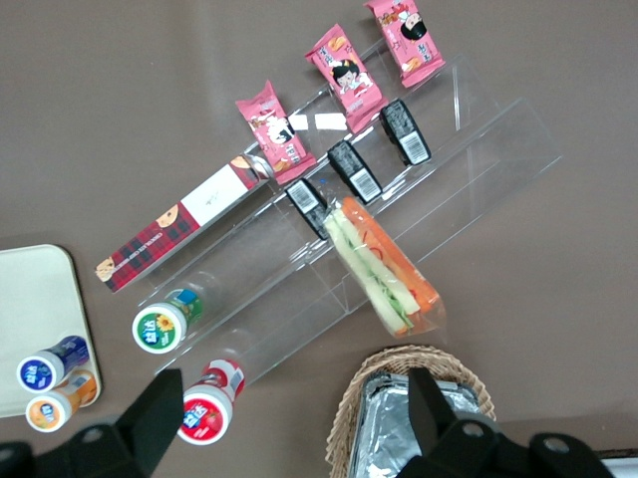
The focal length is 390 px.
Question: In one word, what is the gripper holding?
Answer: Nothing

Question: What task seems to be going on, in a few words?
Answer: Arranging packaged items on a display stand

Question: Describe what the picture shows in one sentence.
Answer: Black gripper fingers reach in over a brown surface with a clear tiered stand holding packaged snacks and other items, several small bottles, a pale tray and a wicker basket with a silver package.

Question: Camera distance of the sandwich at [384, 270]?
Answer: approximately 35.5 cm

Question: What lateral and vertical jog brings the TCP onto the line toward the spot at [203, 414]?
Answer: left: 10.6 cm, then down: 14.1 cm

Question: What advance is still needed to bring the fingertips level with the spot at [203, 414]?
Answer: approximately 19.4 cm

